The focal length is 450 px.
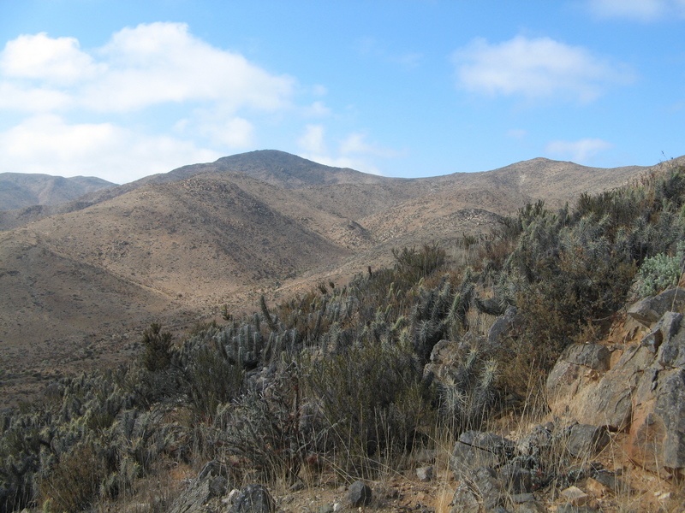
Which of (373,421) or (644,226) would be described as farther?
(644,226)

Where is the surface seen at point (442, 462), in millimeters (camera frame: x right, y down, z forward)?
(825, 1702, 3707)

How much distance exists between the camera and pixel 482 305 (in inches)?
251

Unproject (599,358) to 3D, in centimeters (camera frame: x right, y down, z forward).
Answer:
(233, 93, 405)

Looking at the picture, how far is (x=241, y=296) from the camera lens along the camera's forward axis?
3012cm

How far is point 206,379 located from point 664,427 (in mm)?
5309

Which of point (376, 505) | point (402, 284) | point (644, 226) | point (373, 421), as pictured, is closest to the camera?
point (376, 505)

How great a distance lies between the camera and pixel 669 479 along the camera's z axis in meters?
2.84

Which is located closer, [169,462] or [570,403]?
[570,403]

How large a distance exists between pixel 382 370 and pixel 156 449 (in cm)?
296

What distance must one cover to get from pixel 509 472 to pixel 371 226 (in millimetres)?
60361

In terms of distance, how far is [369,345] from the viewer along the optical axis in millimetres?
5039

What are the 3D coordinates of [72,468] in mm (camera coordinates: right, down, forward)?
(-3005, 2357, 4988)

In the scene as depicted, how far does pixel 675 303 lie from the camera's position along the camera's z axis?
388 cm

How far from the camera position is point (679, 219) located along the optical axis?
19.5 ft

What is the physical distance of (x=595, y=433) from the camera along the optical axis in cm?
329

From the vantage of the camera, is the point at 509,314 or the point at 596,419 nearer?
the point at 596,419

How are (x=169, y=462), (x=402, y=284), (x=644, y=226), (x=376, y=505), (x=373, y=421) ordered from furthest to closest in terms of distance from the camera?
(x=402, y=284), (x=644, y=226), (x=169, y=462), (x=373, y=421), (x=376, y=505)

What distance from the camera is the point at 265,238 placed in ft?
165

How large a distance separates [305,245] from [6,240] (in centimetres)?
2733

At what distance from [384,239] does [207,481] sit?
49.1m

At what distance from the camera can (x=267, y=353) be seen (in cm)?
892

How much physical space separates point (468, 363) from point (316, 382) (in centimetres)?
162
